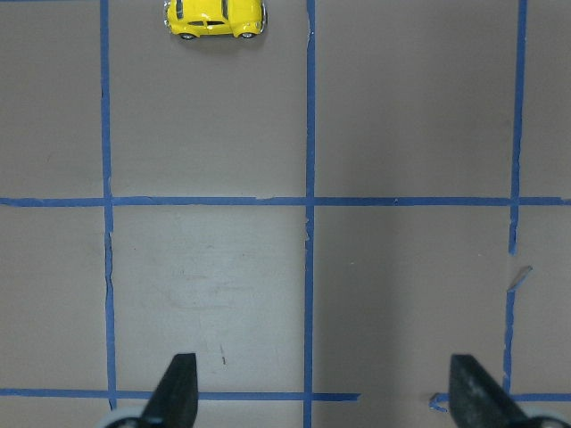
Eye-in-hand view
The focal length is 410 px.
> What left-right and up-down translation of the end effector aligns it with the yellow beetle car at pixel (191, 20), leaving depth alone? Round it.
left 12 centimeters; up 24 centimeters
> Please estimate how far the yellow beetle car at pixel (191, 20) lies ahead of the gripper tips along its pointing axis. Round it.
about 32 centimeters
